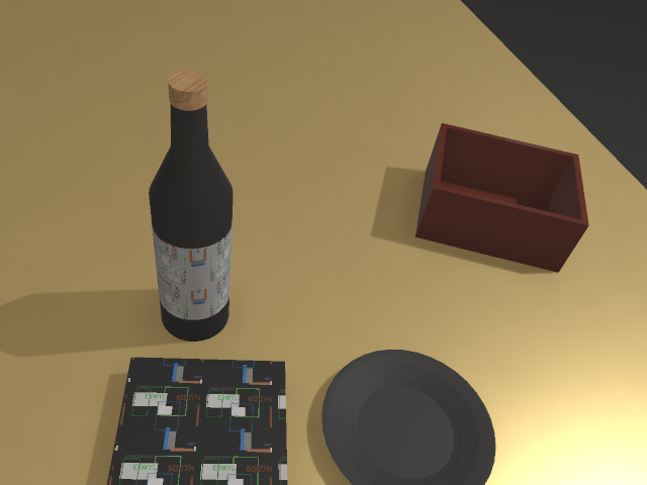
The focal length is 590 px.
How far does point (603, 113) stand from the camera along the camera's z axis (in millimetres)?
2555

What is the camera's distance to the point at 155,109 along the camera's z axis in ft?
3.048

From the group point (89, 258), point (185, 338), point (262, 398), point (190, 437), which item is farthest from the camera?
point (89, 258)

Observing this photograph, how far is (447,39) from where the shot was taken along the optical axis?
48.25 inches

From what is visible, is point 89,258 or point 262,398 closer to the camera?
point 262,398

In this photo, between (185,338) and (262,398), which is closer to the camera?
(262,398)

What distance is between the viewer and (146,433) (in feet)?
1.768

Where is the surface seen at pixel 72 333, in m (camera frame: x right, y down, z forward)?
(-0.271, 0.099, 0.632)

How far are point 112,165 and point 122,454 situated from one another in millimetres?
441

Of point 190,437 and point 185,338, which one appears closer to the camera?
point 190,437

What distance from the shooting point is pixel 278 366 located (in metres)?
0.608

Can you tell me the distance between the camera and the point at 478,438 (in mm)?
601

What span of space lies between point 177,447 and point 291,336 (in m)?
0.183

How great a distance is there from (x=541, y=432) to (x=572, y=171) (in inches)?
14.59

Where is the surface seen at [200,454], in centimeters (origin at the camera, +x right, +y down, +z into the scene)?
(-11.1, 19.2, 53.3)

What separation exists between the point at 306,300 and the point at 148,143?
360 millimetres

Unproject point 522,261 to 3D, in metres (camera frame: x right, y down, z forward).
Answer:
(0.264, 0.025, 0.798)

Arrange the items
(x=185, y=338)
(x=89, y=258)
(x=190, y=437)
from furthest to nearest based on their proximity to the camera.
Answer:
(x=89, y=258) → (x=185, y=338) → (x=190, y=437)

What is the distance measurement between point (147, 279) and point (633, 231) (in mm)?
687

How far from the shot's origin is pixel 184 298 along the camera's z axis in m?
0.592

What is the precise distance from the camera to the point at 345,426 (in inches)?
23.28

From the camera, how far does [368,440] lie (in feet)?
1.942

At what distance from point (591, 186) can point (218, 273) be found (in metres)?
0.645
